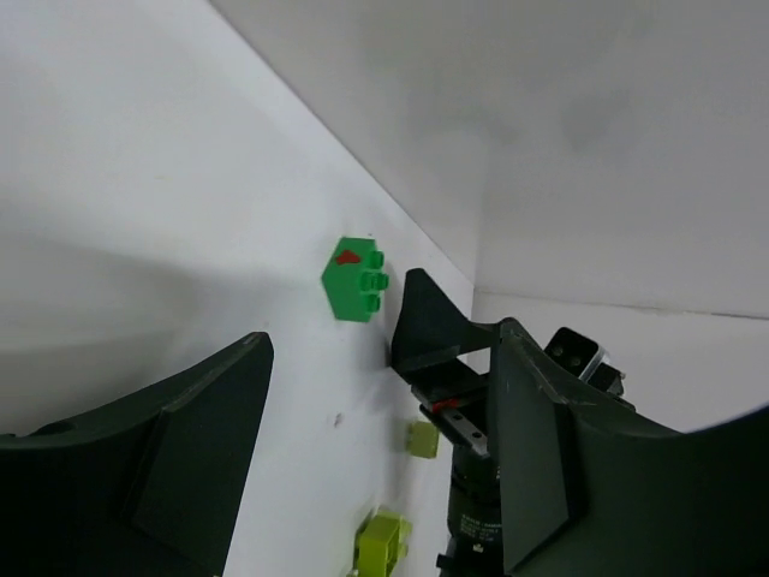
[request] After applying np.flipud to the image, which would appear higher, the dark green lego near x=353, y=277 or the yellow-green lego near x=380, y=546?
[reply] the yellow-green lego
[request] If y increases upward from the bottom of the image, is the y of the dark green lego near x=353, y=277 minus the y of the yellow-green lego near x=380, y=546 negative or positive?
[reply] positive
